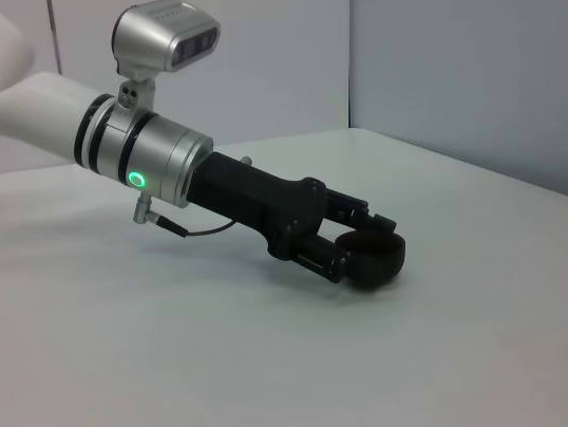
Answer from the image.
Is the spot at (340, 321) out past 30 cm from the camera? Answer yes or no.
Yes
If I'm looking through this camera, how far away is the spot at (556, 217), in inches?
22.6
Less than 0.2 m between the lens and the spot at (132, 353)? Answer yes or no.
No
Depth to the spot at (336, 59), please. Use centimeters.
92.2
